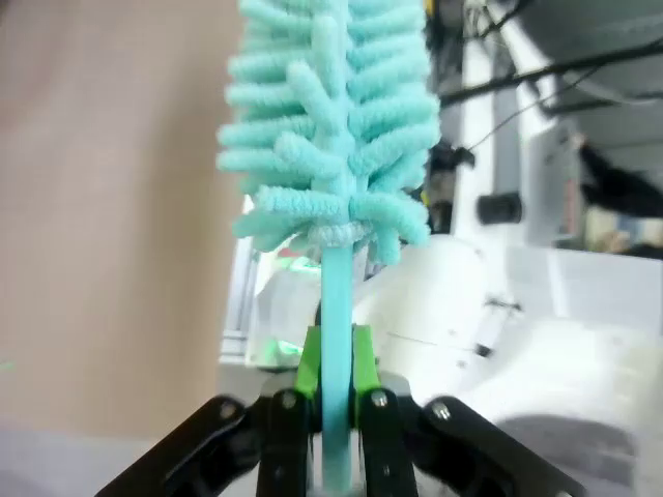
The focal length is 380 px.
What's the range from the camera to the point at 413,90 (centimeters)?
around 10.6 centimetres
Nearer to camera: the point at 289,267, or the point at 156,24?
the point at 156,24
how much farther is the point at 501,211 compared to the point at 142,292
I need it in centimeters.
around 42.1 centimetres
